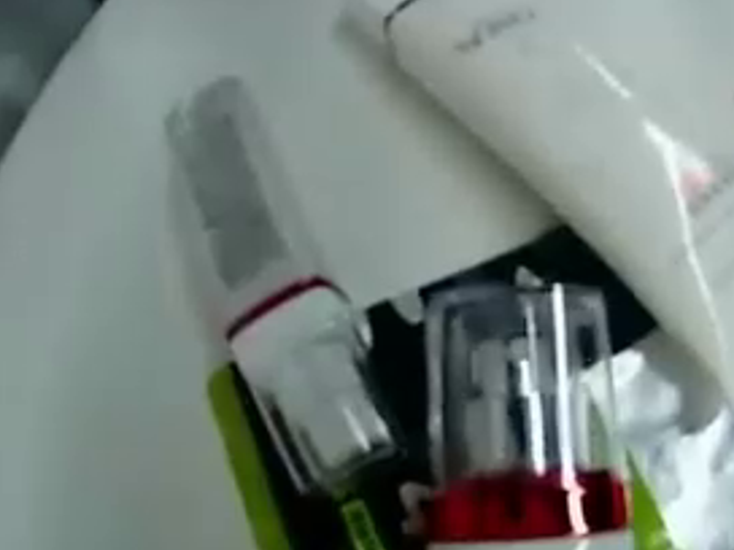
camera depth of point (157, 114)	20.3 centimetres
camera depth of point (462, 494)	9.5 centimetres
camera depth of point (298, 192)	17.5 centimetres
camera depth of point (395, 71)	19.1 centimetres
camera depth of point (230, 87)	16.3 centimetres
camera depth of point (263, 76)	20.1 centimetres
